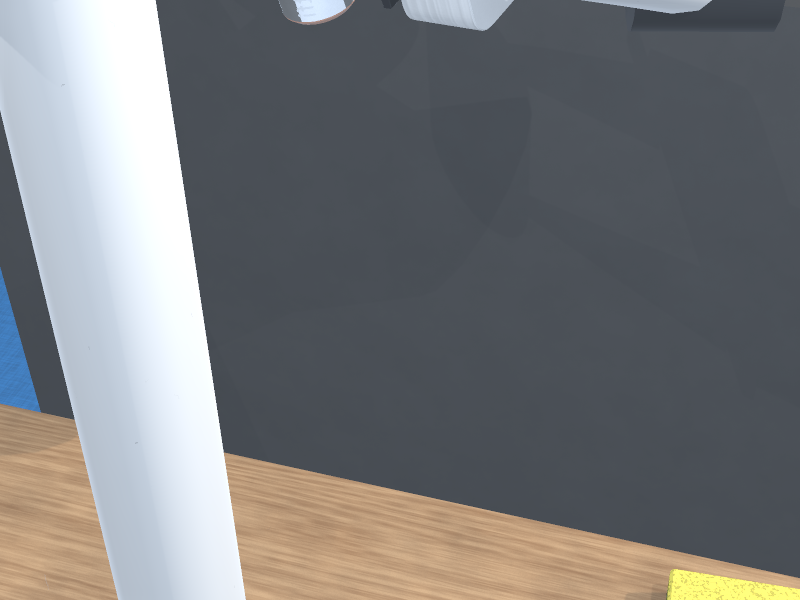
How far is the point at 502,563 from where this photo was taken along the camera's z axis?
811mm

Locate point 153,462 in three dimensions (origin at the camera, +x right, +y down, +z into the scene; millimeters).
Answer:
(-91, 60, 473)

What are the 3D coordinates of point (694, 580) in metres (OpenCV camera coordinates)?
(0.176, 0.168, 0.766)

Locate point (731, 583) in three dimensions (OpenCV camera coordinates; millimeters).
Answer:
(198, 169, 764)

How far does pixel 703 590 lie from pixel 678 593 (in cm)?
1.5

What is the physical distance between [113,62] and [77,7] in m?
0.021

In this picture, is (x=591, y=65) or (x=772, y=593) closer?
(x=772, y=593)

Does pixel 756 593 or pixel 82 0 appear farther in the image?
pixel 756 593

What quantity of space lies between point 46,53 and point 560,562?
538 millimetres

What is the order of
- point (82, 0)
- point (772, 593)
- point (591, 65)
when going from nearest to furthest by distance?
point (82, 0) < point (772, 593) < point (591, 65)

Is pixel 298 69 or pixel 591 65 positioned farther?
pixel 298 69

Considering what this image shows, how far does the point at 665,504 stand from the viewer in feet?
3.921

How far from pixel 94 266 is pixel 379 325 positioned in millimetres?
755

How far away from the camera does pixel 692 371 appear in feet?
3.573

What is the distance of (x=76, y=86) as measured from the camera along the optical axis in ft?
1.248

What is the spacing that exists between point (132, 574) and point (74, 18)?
0.241 m

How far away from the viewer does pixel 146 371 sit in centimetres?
44.9

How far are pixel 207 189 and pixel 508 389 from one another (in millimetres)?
326

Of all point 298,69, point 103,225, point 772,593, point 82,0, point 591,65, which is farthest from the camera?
point 298,69

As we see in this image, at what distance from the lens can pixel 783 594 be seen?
29.78 inches

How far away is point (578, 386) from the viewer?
3.739ft

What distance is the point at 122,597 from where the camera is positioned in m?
0.533

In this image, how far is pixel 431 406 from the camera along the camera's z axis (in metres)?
1.212
